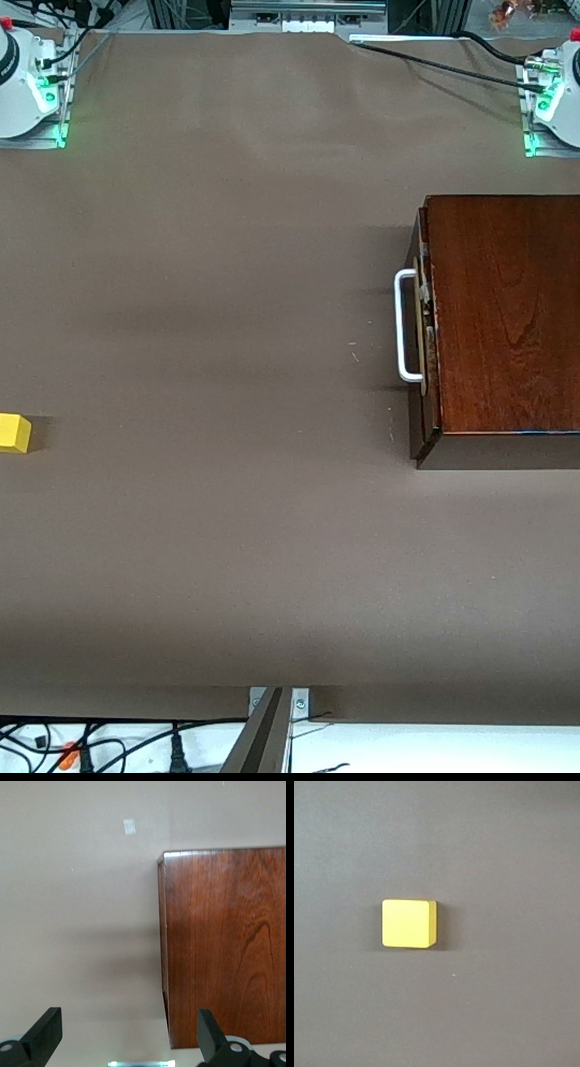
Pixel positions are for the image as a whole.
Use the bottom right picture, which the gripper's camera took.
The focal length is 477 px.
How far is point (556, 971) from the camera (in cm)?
55.3
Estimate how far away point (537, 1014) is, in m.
0.56
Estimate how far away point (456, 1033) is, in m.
0.57
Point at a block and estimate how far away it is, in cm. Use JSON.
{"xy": [408, 922], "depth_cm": 49.9}
